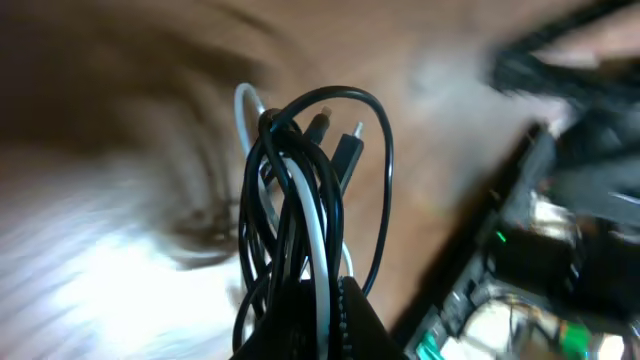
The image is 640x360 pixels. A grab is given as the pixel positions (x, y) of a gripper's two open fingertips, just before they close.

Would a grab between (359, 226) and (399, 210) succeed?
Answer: Yes

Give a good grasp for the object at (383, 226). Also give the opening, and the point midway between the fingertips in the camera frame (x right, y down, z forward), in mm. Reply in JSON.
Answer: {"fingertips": [[370, 213], [393, 210]], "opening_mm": 27, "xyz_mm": [46, 24, 251]}

